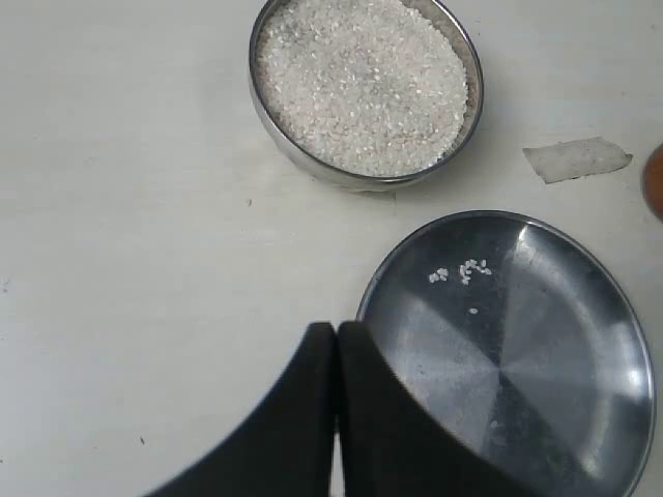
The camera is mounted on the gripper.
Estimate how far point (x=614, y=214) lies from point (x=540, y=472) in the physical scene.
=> approximately 189 millimetres
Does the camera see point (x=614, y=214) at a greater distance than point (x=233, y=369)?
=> yes
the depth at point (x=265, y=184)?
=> approximately 324 millimetres
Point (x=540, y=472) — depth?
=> approximately 310 millimetres
